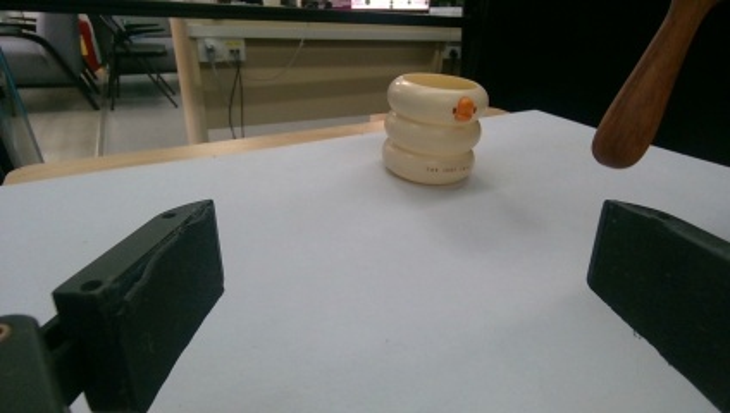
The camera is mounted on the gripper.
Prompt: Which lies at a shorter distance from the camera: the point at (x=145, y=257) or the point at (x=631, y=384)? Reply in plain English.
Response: The point at (x=145, y=257), it seems.

